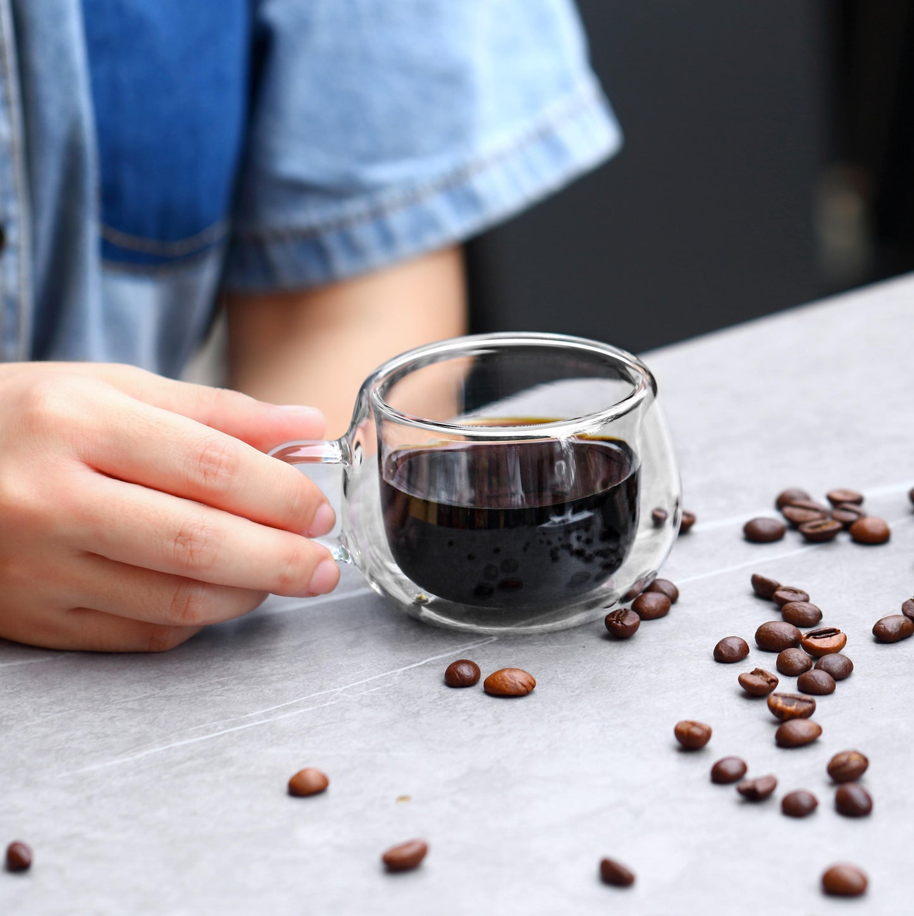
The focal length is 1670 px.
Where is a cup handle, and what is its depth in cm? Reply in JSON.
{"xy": [319, 458], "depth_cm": 43.2}
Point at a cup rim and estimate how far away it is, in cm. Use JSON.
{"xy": [513, 340], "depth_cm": 45.4}
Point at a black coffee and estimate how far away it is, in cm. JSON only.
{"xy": [510, 518], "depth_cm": 40.2}
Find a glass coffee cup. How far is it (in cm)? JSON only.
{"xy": [506, 482], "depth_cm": 40.1}
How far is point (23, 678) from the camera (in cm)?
41.9
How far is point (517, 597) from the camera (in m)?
0.414
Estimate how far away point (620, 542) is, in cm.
41.9
